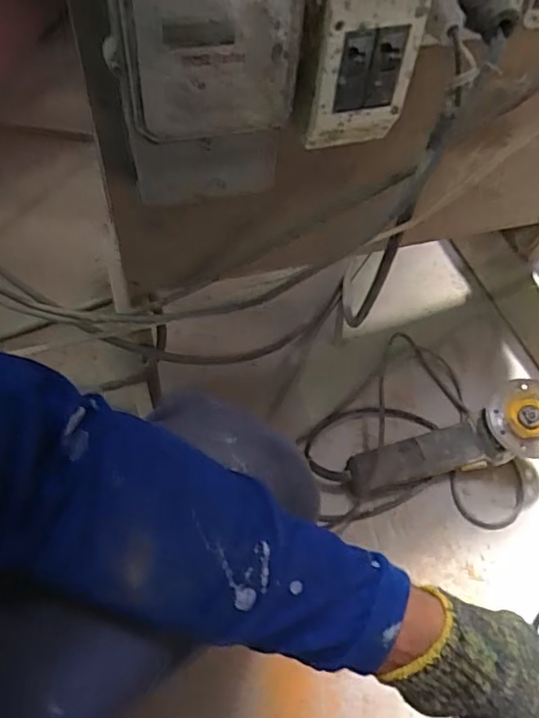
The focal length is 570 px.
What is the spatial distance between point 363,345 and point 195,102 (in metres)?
0.55

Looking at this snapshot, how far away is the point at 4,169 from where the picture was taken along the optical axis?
4.038ft

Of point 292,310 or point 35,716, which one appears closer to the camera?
point 35,716

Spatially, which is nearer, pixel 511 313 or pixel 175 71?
pixel 175 71

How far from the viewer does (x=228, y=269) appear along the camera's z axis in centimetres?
62.4

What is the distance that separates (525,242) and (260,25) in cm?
62.4

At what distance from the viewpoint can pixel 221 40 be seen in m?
0.36

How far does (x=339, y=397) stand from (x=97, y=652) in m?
0.57

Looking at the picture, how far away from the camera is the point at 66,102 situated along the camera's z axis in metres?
1.18

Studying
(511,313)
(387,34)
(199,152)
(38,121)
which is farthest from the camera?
(38,121)

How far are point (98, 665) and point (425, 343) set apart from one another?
676 millimetres

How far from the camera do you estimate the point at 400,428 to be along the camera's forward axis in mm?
819

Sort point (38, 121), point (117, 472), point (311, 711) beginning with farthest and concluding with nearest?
point (38, 121)
point (311, 711)
point (117, 472)

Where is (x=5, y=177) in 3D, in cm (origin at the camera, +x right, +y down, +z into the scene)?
(-57.4, -39.6, 123.1)

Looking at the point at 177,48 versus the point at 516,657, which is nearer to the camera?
the point at 516,657

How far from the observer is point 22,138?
1.22 metres

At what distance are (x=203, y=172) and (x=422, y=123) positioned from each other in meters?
0.23

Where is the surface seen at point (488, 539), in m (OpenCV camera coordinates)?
(0.281, 0.233, 0.732)

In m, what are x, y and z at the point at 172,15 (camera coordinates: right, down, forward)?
(-0.058, -0.206, 0.342)

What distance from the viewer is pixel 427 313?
943 mm

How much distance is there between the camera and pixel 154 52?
14.21 inches

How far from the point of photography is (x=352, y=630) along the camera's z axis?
0.31m

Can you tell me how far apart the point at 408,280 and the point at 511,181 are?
0.33m
